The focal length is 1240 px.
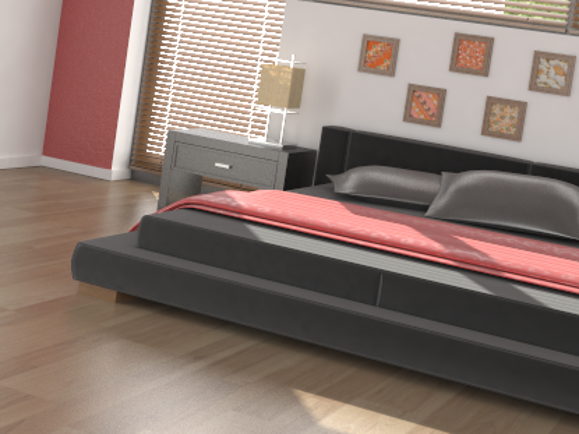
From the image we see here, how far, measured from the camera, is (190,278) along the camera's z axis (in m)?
4.27

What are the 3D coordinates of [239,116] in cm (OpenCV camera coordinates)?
(-29, -58, 715)

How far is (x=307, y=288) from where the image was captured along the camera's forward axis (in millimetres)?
4278

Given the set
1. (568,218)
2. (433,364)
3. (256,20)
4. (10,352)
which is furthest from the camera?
(256,20)

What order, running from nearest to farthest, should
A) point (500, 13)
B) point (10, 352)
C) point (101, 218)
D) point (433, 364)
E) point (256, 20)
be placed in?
point (10, 352) → point (433, 364) → point (101, 218) → point (500, 13) → point (256, 20)

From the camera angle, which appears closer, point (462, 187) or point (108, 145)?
point (462, 187)

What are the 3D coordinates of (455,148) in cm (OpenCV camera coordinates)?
(82, -34, 623)

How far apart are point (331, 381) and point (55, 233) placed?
201 centimetres

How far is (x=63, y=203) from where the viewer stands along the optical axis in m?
6.30

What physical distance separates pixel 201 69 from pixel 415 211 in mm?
2042

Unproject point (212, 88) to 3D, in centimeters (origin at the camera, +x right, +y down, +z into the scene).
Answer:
(-45, -75, 720)

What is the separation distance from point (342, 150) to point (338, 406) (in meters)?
2.91

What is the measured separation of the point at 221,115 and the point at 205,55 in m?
0.37

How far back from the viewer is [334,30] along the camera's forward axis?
21.6ft

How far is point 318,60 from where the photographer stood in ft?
21.8

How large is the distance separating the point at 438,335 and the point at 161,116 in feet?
12.2

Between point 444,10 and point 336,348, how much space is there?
119 inches

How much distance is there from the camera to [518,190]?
555 cm

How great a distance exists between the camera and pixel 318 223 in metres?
4.64

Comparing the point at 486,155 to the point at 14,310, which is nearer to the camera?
the point at 14,310

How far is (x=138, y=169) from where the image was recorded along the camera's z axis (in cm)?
742

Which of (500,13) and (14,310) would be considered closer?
(14,310)

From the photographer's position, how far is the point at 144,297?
4359 mm
